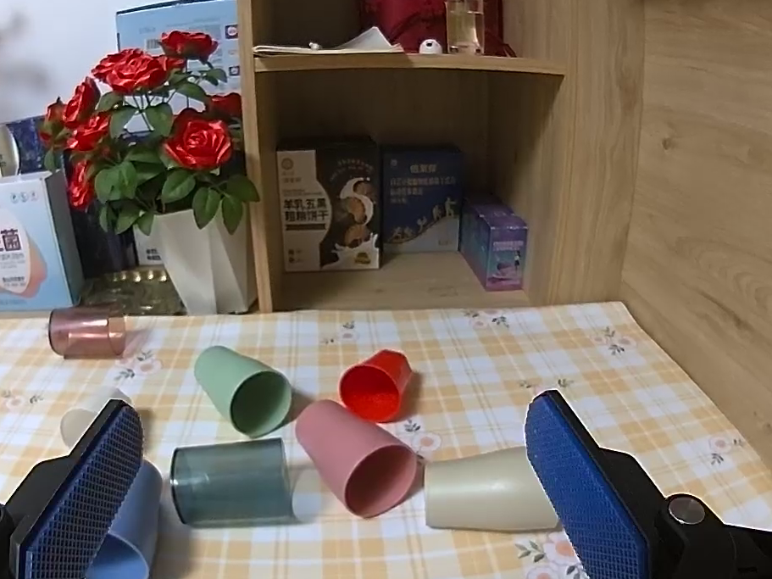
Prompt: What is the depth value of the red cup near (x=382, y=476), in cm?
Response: 42.6 cm

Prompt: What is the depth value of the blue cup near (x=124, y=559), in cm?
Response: 33.4 cm

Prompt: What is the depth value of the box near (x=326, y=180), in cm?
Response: 87.3 cm

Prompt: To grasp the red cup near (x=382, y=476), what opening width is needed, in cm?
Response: 6.2 cm

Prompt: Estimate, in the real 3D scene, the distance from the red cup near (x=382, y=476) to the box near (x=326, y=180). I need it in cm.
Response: 55.6 cm

